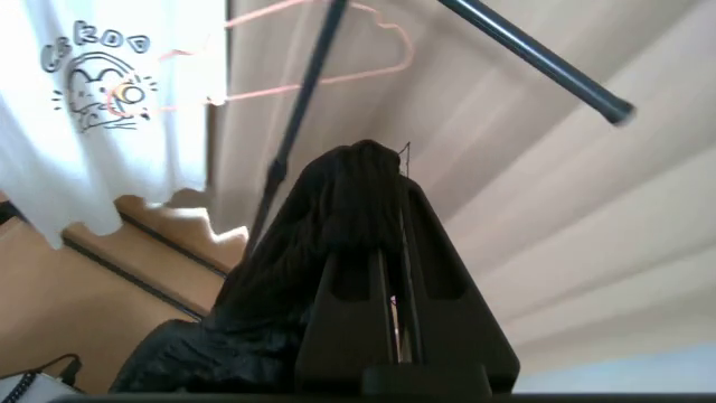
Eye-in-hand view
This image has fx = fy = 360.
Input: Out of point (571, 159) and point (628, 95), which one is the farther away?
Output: point (571, 159)
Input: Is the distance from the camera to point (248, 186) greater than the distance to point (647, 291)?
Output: yes
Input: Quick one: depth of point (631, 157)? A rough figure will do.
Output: 582 millimeters
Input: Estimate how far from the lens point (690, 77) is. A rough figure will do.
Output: 476 millimeters
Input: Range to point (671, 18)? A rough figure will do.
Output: 444 millimeters
